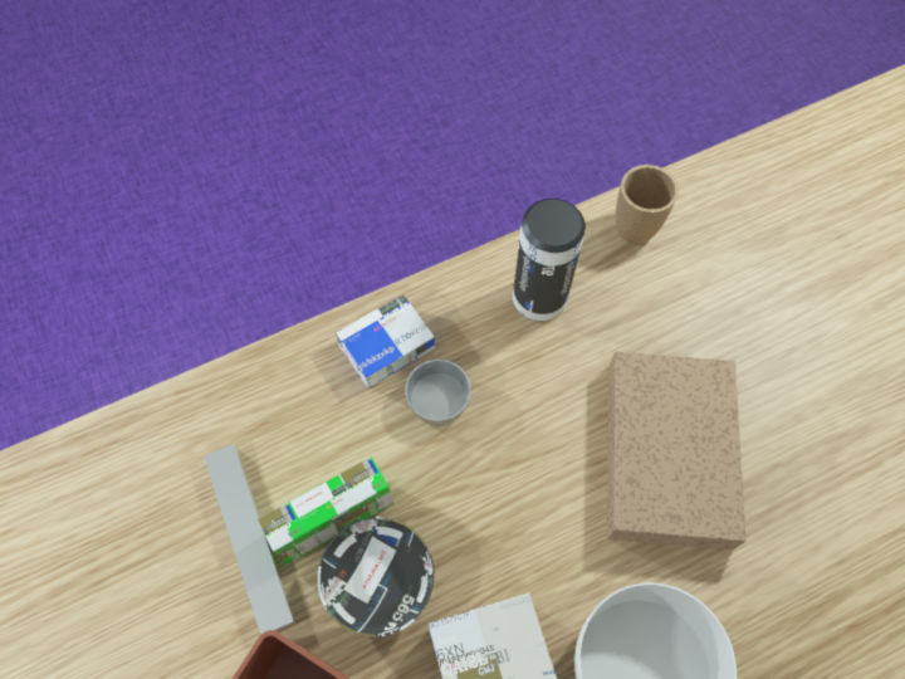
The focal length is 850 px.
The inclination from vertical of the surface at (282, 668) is 89 degrees.
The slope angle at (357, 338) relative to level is 0 degrees.
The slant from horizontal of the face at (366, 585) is 0 degrees.
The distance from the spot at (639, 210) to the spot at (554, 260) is 12.9 centimetres.
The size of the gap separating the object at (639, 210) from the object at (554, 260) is 7.4 centimetres.
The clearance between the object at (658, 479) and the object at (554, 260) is 6.8 centimetres.
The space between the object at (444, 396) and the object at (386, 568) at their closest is 9.3 centimetres.
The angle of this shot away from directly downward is 25 degrees.
